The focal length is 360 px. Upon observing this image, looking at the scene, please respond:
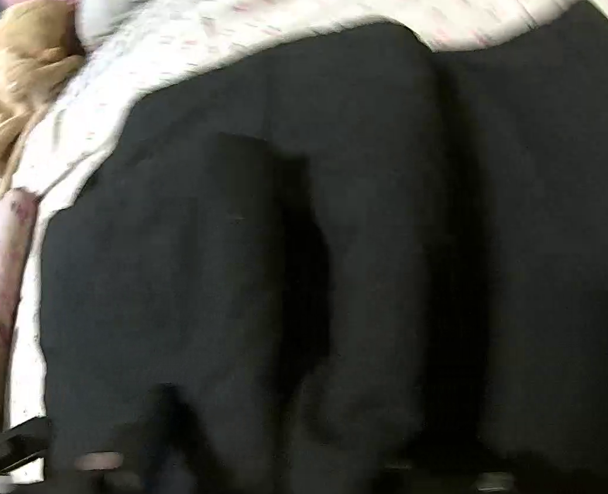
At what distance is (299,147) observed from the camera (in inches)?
6.57

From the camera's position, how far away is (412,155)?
13.1 cm

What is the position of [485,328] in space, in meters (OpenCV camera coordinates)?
(0.072, 0.029, 0.127)

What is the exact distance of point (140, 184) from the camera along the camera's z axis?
0.589 ft

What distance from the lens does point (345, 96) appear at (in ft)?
0.53

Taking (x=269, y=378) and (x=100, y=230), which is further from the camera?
(x=100, y=230)

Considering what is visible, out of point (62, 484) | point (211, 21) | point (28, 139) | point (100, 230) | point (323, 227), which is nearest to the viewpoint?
point (62, 484)

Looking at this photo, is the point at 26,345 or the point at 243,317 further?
the point at 26,345

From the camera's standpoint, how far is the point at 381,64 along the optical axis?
0.16m

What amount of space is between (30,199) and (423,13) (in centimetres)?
57.8

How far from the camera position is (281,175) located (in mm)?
161

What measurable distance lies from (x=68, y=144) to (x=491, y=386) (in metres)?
0.56

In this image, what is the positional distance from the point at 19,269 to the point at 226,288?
48.3cm

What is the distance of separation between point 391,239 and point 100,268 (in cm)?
14.7

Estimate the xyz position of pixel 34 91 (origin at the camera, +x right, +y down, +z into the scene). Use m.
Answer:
(-0.491, -0.326, 0.506)

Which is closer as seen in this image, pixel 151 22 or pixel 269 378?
pixel 269 378

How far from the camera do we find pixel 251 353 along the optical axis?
4.70 inches

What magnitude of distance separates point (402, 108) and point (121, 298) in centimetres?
15.6

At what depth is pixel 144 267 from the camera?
158 mm

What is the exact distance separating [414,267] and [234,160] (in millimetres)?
88

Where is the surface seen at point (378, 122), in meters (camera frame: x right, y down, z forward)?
(0.033, -0.053, 0.146)

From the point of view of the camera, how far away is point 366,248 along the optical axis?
0.12 m

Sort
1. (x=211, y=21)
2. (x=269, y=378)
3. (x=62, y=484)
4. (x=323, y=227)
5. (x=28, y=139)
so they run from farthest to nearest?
(x=28, y=139), (x=211, y=21), (x=323, y=227), (x=269, y=378), (x=62, y=484)
